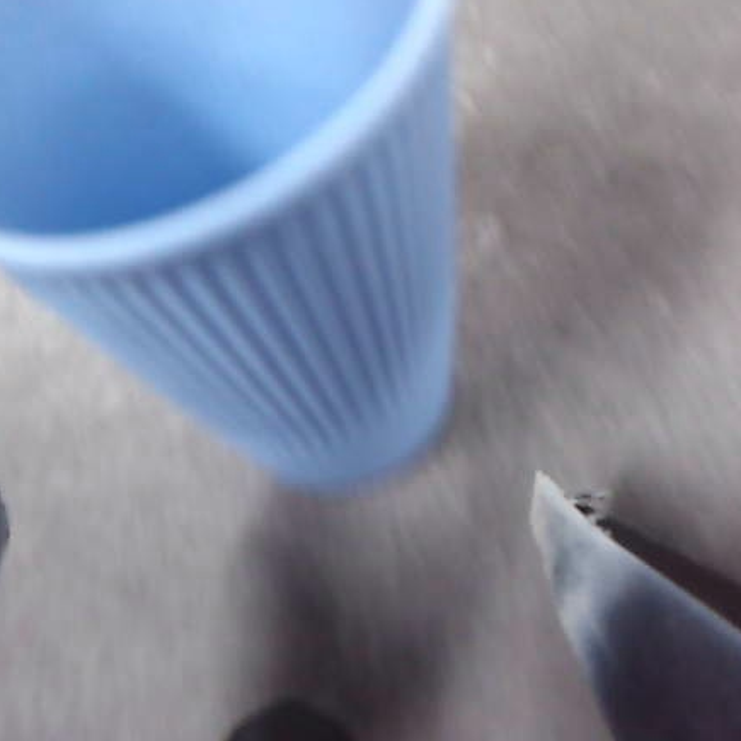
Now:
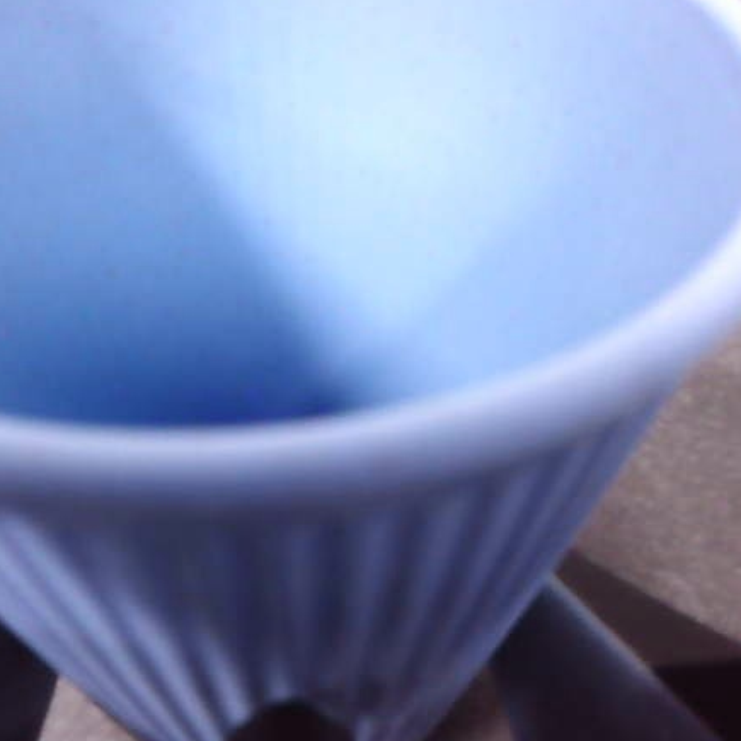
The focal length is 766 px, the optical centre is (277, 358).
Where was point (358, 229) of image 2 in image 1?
[307, 72]
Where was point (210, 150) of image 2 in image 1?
[195, 25]
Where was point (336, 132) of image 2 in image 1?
[281, 1]
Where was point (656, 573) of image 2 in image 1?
[567, 315]
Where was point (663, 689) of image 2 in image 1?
on the gripper
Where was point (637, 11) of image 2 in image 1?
out of view
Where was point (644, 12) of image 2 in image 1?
out of view
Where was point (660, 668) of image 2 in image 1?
on the gripper
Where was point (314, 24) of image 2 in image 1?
out of view
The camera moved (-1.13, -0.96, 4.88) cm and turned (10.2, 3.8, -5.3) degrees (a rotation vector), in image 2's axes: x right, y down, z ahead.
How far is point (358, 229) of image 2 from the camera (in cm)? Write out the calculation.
In image 1: (307, 72)
Lens distortion: small
With the camera's turn undone = (307, 72) rotated by (-10.2, -3.8, 5.3) degrees = (275, 221)
Parallax in x = 275 - 358 = -83 px
Pixels from centre = 275 - 277 = -2 px
Depth = (focal length · move right - pixels from centre · move ahead) / parallax = (766 · (-1.13) - (-2) · 4.88) / (-83) = (-865.58 - (-9.76)) / (-83) = -855.82 / (-83) = 10.3 cm
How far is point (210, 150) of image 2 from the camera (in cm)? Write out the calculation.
In image 1: (195, 25)
Lens distortion: small
With the camera's turn undone = (195, 25) rotated by (-10.2, -3.8, 5.3) degrees = (173, 167)
Parallax in x = 173 - 210 = -37 px
Pixels from centre = 173 - 277 = -104 px
Depth = (focal length · move right - pixels from centre · move ahead) / parallax = (766 · (-1.13) - (-104) · 4.88) / (-37) = (-865.58 - (-507.52)) / (-37) = -358.06 / (-37) = 9.7 cm
